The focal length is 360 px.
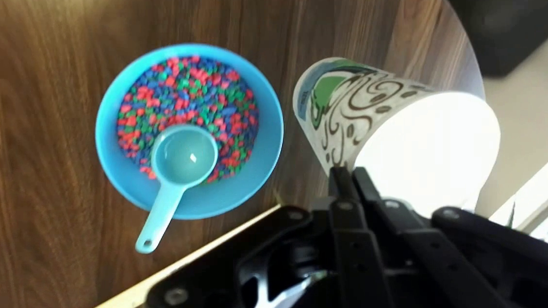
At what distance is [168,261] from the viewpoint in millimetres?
472

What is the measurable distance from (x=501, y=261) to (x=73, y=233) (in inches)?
17.36

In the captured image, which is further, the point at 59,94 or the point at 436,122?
the point at 59,94

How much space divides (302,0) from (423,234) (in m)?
0.348

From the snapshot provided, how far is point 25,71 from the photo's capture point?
34.4 cm

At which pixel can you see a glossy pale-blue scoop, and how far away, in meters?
[177, 174], 0.354 meters

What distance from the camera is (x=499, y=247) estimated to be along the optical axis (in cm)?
10.3

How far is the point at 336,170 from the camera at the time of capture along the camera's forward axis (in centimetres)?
16.2

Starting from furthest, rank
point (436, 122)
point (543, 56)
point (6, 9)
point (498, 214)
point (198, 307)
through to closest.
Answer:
point (543, 56) → point (498, 214) → point (6, 9) → point (436, 122) → point (198, 307)

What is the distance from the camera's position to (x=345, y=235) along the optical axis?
0.102 metres

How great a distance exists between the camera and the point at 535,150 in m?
0.941

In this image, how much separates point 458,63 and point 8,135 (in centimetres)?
54.2

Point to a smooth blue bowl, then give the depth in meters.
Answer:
(221, 198), 0.395 meters

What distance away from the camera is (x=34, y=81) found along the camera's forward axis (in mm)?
349

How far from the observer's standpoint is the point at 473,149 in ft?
0.623

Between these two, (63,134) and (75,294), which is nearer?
(63,134)

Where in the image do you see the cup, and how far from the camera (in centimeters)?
(376,116), 17.3 centimeters

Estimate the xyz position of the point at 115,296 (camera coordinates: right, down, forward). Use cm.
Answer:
(-20.6, 18.6, 47.0)

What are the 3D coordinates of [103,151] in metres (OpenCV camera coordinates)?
(-0.156, -0.003, 0.328)
